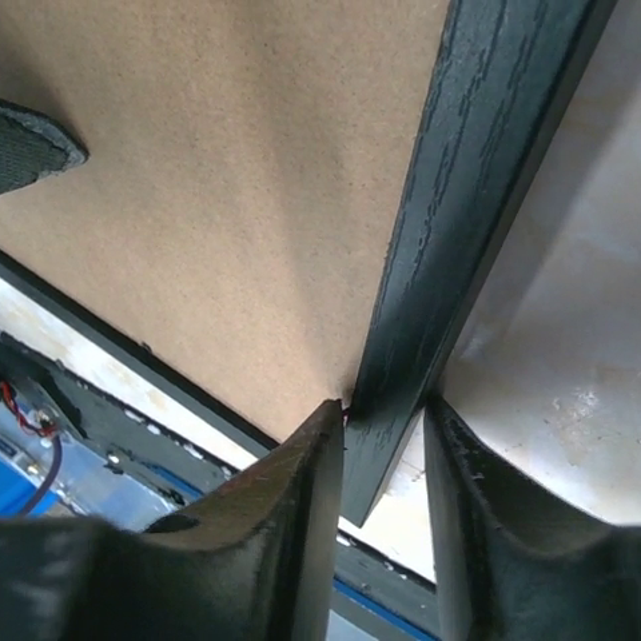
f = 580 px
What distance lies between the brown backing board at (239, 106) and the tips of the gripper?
Looks like 3.1 in.
